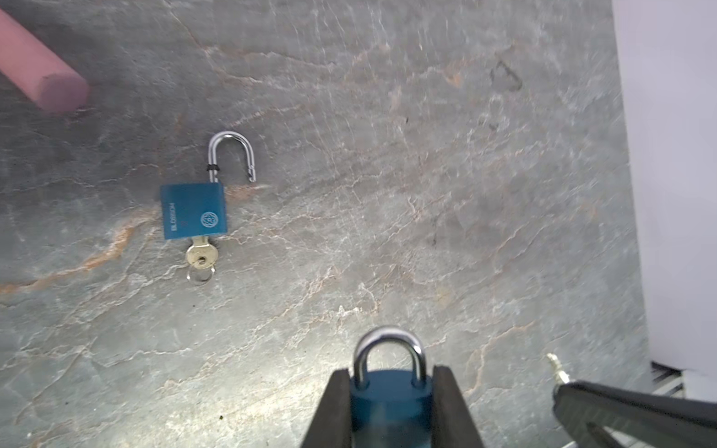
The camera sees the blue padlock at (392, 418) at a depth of 0.074 m.
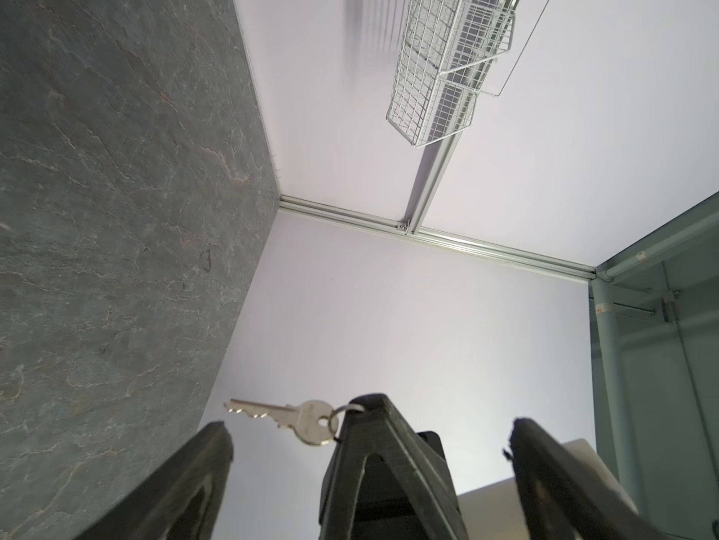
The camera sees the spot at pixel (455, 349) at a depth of 0.796 m.
